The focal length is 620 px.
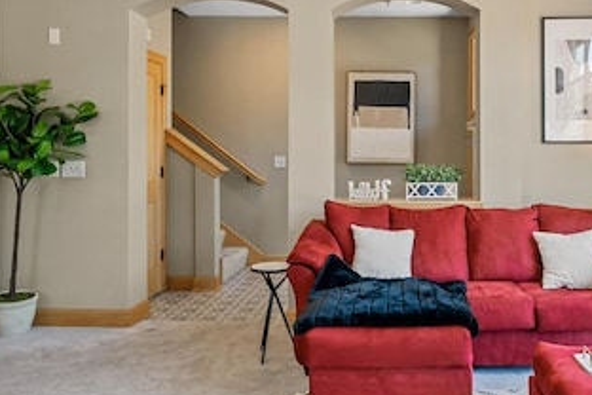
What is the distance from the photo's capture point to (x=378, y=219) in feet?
13.6

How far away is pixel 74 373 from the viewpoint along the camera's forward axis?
12.6 ft

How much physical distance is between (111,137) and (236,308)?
1.65 m

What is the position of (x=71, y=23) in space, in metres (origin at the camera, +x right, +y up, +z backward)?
(-1.61, 1.27, -4.69)

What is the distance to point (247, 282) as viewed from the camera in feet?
20.3

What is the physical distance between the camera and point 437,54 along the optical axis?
662 centimetres

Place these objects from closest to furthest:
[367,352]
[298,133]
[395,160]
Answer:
[367,352] → [298,133] → [395,160]

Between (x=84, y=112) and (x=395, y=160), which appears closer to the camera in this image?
(x=84, y=112)

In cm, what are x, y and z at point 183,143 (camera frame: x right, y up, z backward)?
(-103, 52, -597)

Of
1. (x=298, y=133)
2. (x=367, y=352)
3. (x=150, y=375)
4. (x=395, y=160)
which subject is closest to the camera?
(x=367, y=352)

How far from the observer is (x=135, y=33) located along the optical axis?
4.78m

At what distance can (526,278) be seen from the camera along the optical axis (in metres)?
3.83

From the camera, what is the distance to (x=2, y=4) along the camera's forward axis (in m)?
4.74

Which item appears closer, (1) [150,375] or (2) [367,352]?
(2) [367,352]

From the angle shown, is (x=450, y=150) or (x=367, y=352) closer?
(x=367, y=352)

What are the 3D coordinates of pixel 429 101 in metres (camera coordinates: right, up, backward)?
(1.48, 1.06, -6.67)

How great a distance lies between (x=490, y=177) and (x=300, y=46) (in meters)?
1.68

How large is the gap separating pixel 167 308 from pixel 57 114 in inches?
68.7

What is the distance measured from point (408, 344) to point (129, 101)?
2.90 metres

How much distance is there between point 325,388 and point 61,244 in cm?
270

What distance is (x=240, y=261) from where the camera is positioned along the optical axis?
21.7 feet

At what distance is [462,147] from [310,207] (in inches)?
110

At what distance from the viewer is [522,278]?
383cm
